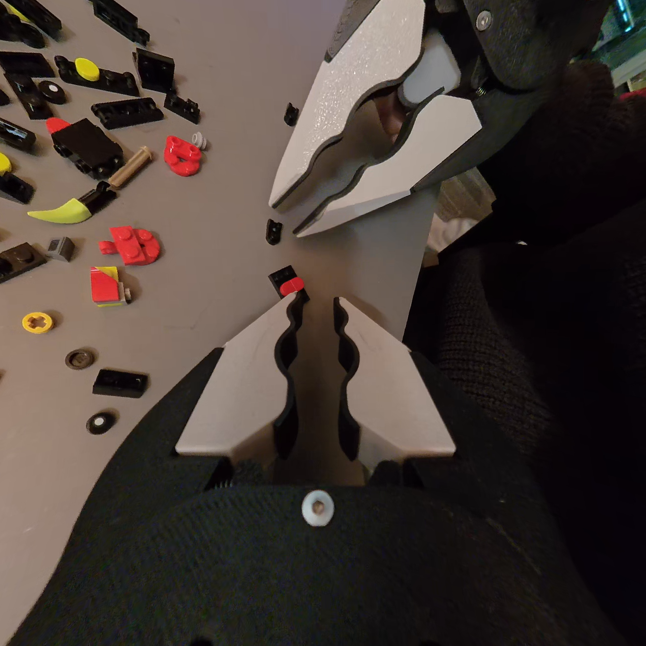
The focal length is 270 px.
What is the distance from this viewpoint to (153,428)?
6.8cm

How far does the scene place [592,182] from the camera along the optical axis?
0.779 ft

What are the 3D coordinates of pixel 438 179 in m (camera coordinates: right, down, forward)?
(0.058, -0.072, 0.136)

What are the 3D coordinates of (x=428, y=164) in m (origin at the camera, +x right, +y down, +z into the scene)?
(0.052, -0.078, 0.133)

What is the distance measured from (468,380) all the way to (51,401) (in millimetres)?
199

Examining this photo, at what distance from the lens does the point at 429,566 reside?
1.70 inches

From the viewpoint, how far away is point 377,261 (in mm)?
213

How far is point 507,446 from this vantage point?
0.07 metres

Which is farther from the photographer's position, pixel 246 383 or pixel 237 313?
pixel 237 313

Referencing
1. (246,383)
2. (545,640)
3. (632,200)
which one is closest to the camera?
(545,640)

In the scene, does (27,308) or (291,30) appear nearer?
(27,308)

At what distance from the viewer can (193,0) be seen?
0.16m

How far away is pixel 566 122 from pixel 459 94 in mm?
172

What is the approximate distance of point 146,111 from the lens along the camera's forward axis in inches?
5.15

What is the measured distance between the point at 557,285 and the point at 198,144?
24.2cm

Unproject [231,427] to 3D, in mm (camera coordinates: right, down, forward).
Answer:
(-23, 26, 69)

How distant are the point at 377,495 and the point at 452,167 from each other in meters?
0.15

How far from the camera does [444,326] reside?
0.20 meters

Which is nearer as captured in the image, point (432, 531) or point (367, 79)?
point (432, 531)

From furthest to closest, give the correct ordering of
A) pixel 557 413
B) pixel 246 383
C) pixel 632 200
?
1. pixel 632 200
2. pixel 557 413
3. pixel 246 383

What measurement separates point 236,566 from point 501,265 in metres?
0.28

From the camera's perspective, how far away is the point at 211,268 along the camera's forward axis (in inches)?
5.51

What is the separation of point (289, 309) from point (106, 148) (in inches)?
4.04
